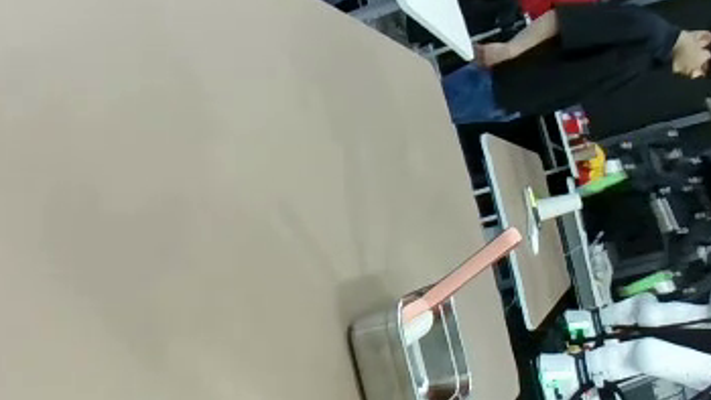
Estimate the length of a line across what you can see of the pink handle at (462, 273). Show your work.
Real span ≈ 13.5 cm
Endpoints: (402, 320), (518, 232)
Span in the image = √((518 − 402)² + (320 − 232)²) = 146 px
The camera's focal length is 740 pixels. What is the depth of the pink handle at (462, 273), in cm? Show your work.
Depth = focal length × real span ÷ span in the image = 740 × 13.5 ÷ 146 = 68.4 cm
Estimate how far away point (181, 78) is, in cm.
51.9
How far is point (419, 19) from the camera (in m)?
1.335
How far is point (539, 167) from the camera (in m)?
2.855
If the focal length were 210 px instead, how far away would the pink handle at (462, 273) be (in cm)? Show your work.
Depth = focal length × real span ÷ span in the image = 210 × 13.5 ÷ 146 = 19.4 cm
